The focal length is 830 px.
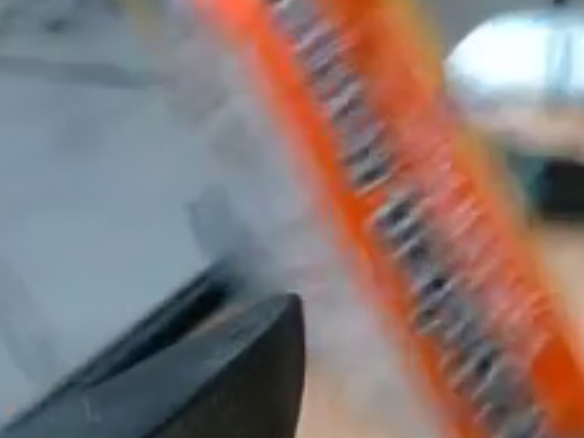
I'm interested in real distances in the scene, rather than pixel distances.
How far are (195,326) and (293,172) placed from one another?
43.4cm

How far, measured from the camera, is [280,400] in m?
0.102

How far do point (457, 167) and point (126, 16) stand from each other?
473.9cm

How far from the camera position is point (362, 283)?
0.482 ft

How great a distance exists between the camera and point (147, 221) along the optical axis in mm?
2659

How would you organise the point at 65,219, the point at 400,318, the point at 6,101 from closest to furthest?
the point at 400,318
the point at 65,219
the point at 6,101

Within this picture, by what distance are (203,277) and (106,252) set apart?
2.005 m

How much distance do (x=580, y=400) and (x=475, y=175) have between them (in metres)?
0.046

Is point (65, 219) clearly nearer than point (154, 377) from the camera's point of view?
No

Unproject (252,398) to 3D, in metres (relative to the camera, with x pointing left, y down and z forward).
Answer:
(0.004, 0.020, 0.095)

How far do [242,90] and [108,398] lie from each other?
0.075 meters

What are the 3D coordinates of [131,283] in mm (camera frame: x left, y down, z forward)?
(401, 167, 2360)

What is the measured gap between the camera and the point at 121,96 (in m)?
3.701

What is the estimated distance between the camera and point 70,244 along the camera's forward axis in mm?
2632

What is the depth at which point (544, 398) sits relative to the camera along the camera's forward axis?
14.7cm

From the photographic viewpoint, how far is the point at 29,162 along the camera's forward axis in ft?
10.615

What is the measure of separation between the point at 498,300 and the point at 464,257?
0.010 meters

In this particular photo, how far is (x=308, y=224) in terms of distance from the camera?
15.1 centimetres

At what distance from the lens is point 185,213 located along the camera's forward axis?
8.676 ft

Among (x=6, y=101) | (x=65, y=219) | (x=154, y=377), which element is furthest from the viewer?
(x=6, y=101)

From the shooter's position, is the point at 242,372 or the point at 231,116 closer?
the point at 242,372

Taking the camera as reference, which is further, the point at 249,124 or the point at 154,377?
the point at 249,124

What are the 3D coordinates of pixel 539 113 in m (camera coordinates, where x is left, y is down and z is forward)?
(-0.217, -0.093, 0.708)
